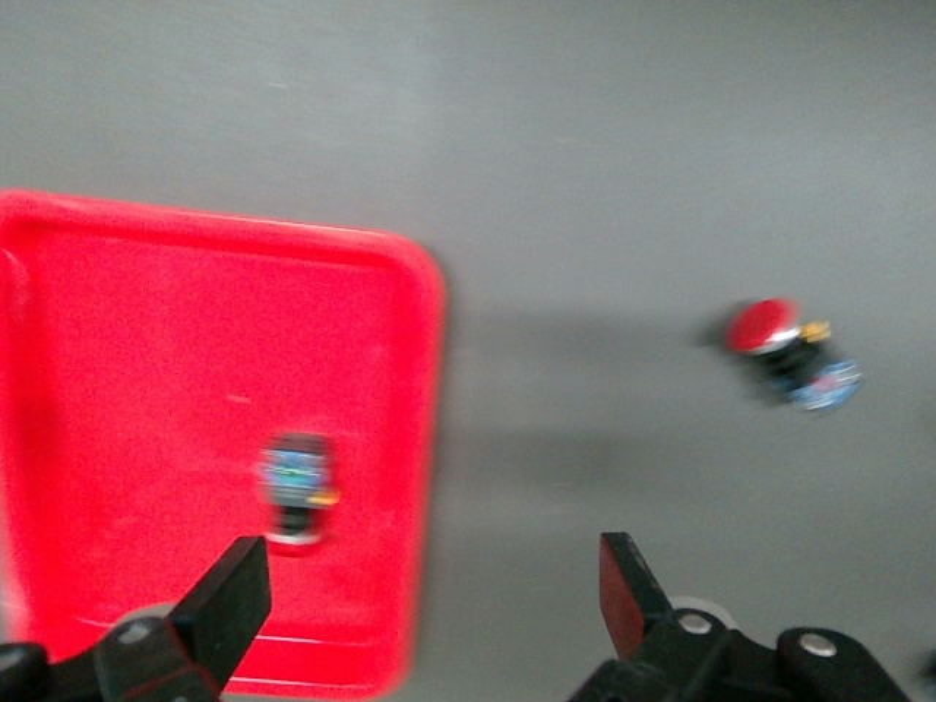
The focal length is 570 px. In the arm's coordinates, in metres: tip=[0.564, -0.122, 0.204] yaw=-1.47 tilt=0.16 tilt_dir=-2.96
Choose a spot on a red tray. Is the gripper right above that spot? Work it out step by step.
Red tray: pixel (133, 367)
Spot straight below the gripper: (452, 375)
Error right in the image ≈ -0.203 m
Error up in the image ≈ 0.010 m
Image right, in the arm's axes = (cos(yaw), sin(yaw)) = (cos(-1.47), sin(-1.47)) = (0.101, -0.995)
Image up, in the arm's axes = (-sin(yaw), cos(yaw)) = (0.995, 0.101)
Move = error right × image right + error up × image up = -0.203 × (0.101, -0.995) + 0.010 × (0.995, 0.101) = (-0.011, 0.203) m
Goal = tip + move = (0.564, -0.122) + (-0.011, 0.203) = (0.553, 0.081) m
Distance to move = √((-0.011)² + 0.203²) = 0.203 m
Lined up (within 0.02 m)? 0.203 ≥ 0.02, so no
